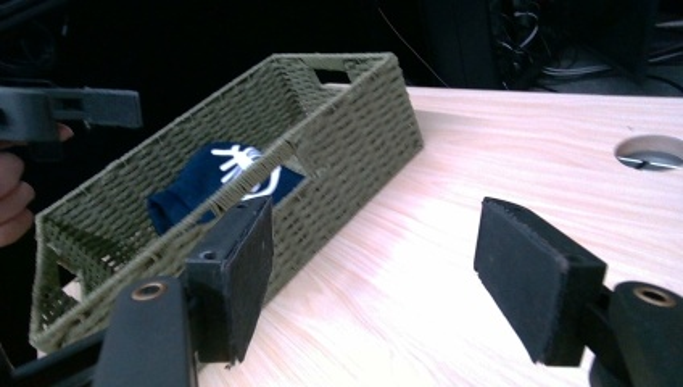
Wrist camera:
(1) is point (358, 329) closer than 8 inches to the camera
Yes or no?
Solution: No.
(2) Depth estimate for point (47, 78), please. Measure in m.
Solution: 0.890 metres.
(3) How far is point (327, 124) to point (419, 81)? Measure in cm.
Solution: 138.9 centimetres.
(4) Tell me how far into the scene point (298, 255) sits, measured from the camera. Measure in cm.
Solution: 34.5 centimetres.
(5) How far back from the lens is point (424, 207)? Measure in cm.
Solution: 35.3 centimetres.
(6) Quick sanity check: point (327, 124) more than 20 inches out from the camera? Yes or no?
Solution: No.
